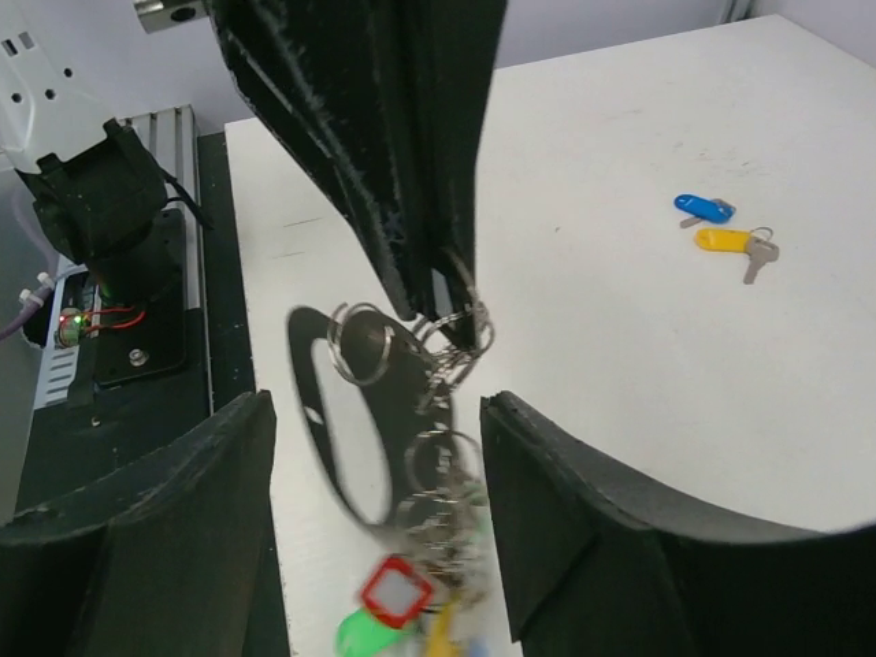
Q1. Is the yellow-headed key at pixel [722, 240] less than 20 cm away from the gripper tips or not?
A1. No.

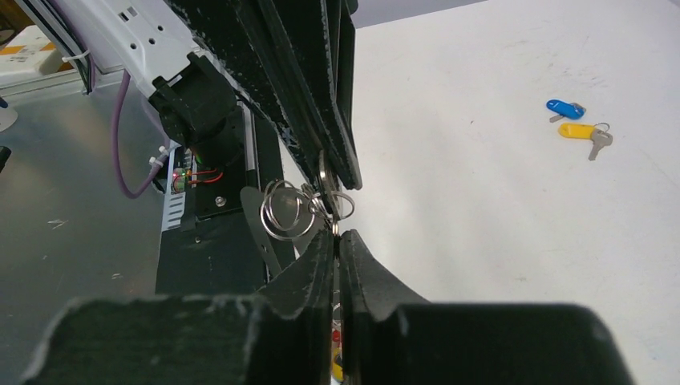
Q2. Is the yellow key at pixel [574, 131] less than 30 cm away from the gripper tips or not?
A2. No.

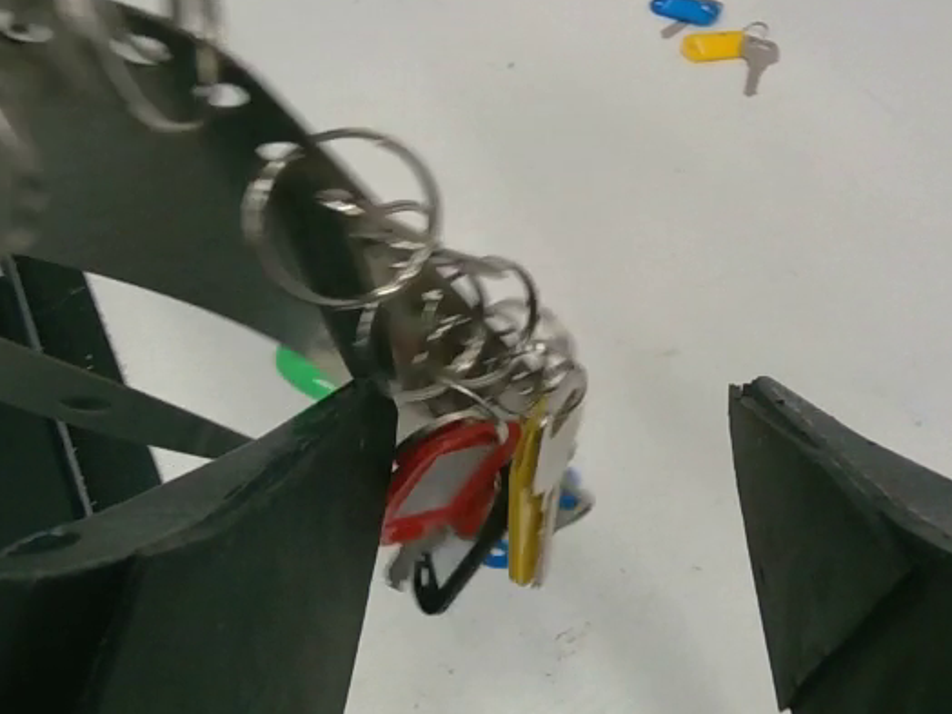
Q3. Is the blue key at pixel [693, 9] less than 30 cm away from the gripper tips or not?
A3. No.

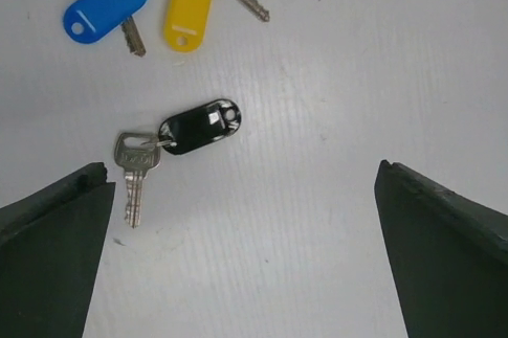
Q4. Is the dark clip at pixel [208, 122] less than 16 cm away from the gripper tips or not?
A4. Yes.

